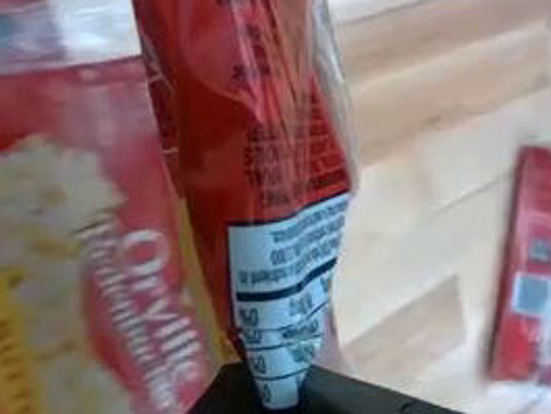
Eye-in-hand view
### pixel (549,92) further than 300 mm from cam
yep

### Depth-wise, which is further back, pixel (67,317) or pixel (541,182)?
pixel (541,182)

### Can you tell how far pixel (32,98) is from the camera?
about 252 mm

